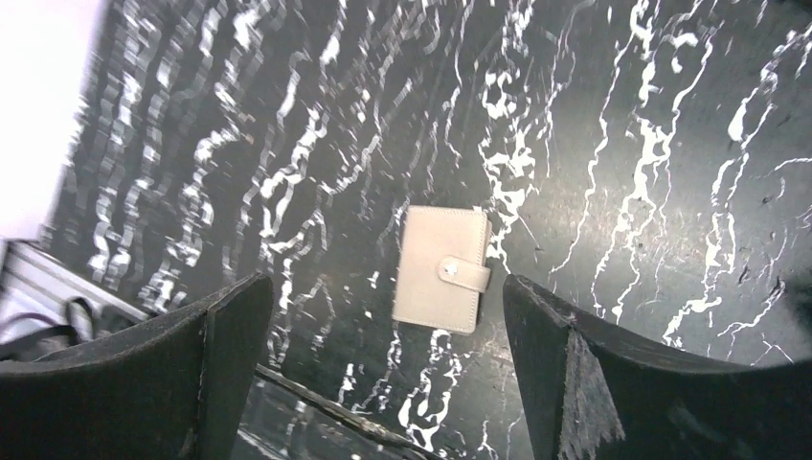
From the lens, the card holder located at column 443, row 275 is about 36 centimeters away.
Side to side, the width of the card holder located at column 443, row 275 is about 8 centimeters.
